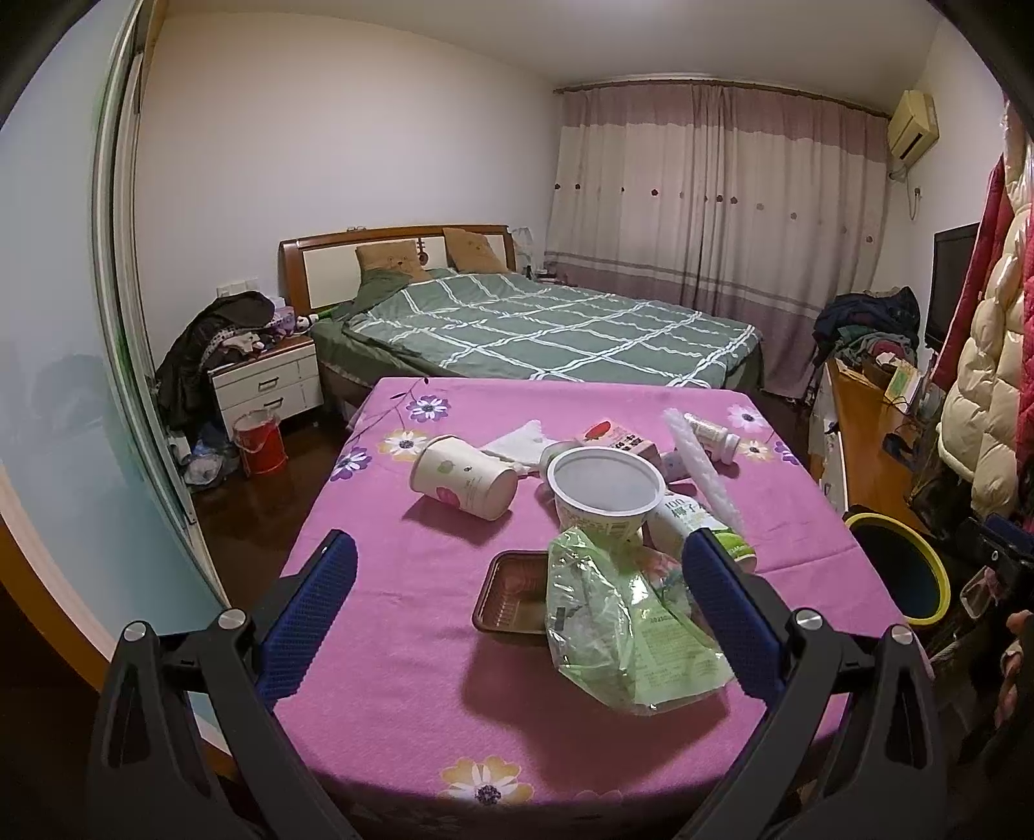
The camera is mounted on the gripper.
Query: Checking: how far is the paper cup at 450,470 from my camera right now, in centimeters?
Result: Roughly 37.2 centimeters.
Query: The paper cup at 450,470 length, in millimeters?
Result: Somewhere around 101 millimeters.
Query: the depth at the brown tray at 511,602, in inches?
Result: I'd estimate 10.6 inches.
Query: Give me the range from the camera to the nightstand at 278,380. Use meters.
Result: 1.737 meters from the camera.
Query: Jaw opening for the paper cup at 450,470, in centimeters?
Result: I'd estimate 6.0 centimeters.
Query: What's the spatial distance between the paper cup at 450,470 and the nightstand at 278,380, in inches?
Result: Approximately 70.3 inches.
